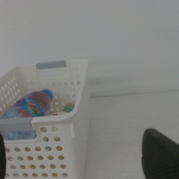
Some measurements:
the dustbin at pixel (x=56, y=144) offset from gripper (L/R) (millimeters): 16 to the left
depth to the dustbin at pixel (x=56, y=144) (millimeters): 290
